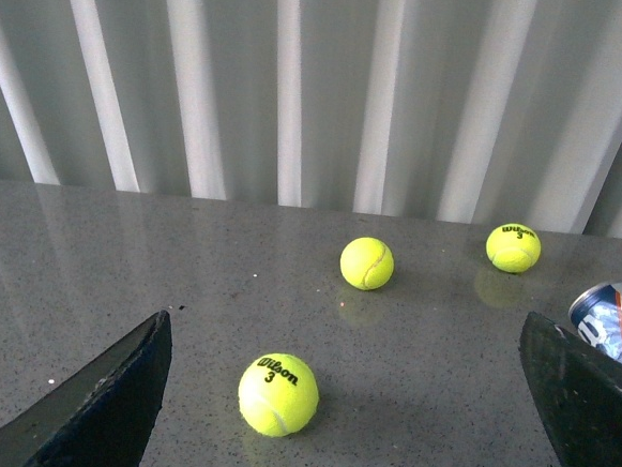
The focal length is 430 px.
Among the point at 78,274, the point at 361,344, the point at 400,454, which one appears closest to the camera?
the point at 400,454

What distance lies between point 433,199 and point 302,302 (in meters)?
0.32

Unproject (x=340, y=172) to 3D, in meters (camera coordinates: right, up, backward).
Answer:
(0.048, 0.097, -0.694)

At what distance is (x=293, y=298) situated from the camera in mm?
521

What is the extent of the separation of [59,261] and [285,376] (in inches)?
15.19

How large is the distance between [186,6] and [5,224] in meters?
0.42

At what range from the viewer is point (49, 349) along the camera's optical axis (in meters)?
0.43

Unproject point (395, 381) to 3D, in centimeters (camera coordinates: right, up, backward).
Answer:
(8.3, -14.6, -41.9)

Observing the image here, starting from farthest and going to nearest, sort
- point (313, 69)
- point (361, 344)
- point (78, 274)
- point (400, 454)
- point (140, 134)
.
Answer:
point (140, 134), point (313, 69), point (78, 274), point (361, 344), point (400, 454)

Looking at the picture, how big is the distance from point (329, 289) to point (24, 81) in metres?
0.57

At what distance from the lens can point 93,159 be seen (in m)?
0.73

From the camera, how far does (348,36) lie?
0.59m

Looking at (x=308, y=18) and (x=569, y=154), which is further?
(x=569, y=154)

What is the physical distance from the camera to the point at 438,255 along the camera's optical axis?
24.77 inches

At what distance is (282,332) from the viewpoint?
470 millimetres

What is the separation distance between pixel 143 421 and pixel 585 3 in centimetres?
68.1

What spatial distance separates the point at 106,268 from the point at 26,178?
1.189ft

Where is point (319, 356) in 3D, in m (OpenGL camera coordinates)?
(0.009, -0.128, -0.443)

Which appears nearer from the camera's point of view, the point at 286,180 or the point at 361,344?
the point at 361,344

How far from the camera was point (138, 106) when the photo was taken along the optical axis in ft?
2.18

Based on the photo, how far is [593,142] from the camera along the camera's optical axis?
61.9 cm

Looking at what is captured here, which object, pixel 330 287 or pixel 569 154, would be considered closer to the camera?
pixel 330 287

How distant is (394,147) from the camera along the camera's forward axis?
656 mm
